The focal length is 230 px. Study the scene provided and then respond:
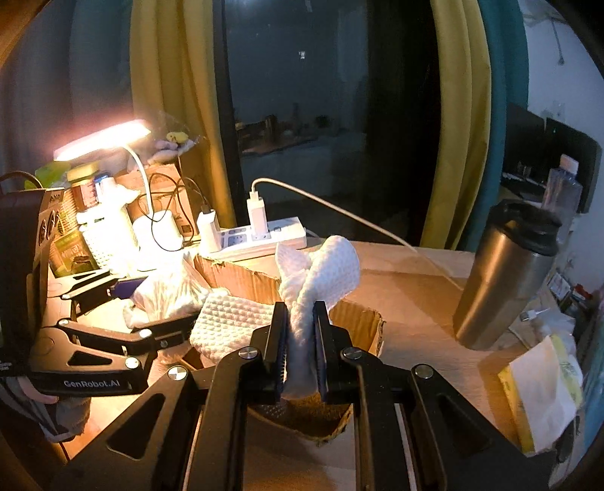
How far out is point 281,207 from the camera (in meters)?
0.81

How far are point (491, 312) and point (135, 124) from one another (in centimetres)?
44.5

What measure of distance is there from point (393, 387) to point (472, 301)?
0.667 feet

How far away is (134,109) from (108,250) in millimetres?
374

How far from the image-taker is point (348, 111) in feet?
2.31

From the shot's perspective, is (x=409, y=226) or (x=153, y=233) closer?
(x=153, y=233)

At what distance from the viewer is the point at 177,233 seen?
42.6 cm

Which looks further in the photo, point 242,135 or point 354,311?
point 242,135

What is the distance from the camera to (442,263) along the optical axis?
0.34m

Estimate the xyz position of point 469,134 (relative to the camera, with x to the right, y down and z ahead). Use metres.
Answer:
(0.528, -0.350, 0.514)

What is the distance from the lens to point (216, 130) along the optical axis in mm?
434

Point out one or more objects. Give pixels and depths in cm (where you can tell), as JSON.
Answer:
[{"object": "torn brown cardboard box", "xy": [363, 320], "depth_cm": 20.8}, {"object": "white power strip", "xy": [264, 237], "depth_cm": 39.7}, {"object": "steel tumbler", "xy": [502, 280]}, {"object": "wooden tabletop", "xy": [422, 320], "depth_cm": 25.6}]

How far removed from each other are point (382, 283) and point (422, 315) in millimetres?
80

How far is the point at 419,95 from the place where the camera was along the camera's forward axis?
0.65 meters

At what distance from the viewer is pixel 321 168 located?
2.623ft

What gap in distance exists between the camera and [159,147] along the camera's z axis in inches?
15.39

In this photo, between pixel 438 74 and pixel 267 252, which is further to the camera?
pixel 438 74

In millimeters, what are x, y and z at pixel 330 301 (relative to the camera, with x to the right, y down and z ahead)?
(18, 30, 126)
